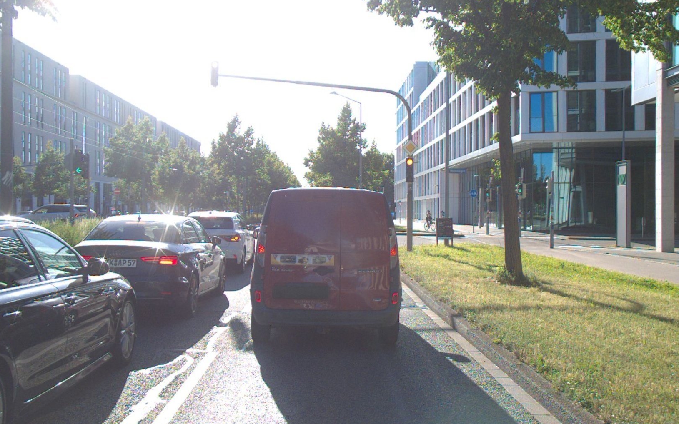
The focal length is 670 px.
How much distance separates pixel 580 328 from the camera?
819cm

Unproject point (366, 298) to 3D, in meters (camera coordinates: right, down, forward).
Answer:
(0.30, 0.91, 7.47)

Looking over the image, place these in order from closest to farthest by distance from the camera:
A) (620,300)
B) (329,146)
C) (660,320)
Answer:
(660,320), (620,300), (329,146)

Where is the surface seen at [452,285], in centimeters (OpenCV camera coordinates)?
(211, 130, 1259)

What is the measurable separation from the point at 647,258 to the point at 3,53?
21917 mm

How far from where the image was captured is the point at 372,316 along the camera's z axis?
7419mm

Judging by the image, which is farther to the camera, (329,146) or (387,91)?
(329,146)

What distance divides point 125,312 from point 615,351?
16.1 ft

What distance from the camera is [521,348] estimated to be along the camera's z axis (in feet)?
23.0

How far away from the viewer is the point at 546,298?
11245 mm

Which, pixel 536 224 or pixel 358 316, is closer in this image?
pixel 358 316

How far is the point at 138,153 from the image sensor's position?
70447 mm

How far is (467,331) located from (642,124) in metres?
44.6

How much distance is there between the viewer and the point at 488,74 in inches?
524

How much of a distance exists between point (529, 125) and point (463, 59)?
3740 cm

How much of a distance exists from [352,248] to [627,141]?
47.5m

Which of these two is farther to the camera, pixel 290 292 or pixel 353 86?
pixel 353 86

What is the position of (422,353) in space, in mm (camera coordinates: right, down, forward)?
(924, 1499, 7458)

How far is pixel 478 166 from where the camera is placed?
73.3 metres

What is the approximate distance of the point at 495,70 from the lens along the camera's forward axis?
42.7 feet

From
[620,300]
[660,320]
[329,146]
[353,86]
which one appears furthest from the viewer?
[329,146]

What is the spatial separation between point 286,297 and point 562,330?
335cm

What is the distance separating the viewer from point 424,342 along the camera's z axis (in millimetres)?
8120
